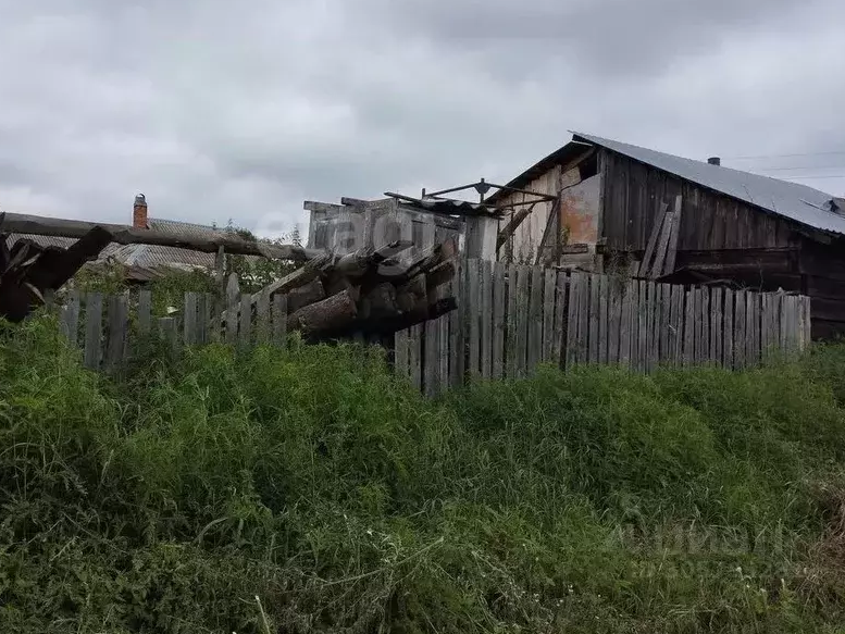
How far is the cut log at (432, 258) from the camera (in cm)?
606.6
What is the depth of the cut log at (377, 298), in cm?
587.9
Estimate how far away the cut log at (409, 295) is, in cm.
602.3
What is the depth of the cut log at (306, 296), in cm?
589.1
